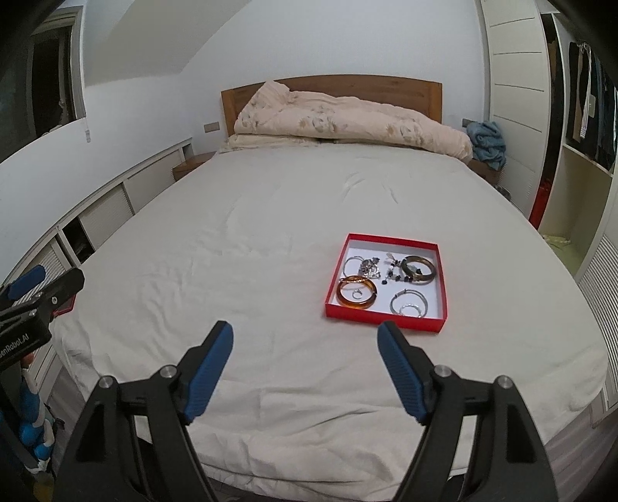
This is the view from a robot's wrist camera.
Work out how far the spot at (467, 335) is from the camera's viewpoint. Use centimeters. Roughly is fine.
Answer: 32
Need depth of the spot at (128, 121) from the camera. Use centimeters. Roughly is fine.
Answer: 109
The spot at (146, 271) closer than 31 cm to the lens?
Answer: No
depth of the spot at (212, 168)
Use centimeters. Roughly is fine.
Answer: 121
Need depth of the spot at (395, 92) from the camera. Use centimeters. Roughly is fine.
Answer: 136
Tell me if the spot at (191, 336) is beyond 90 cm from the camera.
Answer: No
